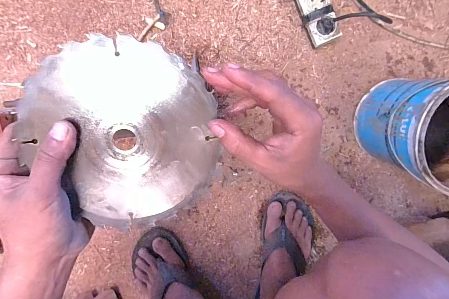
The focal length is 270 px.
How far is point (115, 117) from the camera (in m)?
0.236
